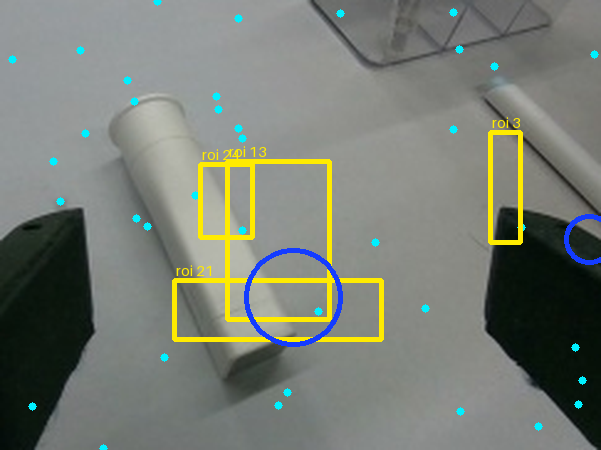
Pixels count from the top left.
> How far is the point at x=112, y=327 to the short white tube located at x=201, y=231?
roughly 1.5 inches
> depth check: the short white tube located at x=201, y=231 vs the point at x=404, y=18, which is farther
the point at x=404, y=18
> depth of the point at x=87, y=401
roughly 5.5 inches
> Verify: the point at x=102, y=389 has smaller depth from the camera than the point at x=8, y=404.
no
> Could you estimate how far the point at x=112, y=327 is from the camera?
roughly 5.9 inches
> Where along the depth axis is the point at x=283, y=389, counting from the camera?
roughly 6.1 inches
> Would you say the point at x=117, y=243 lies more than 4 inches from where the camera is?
yes
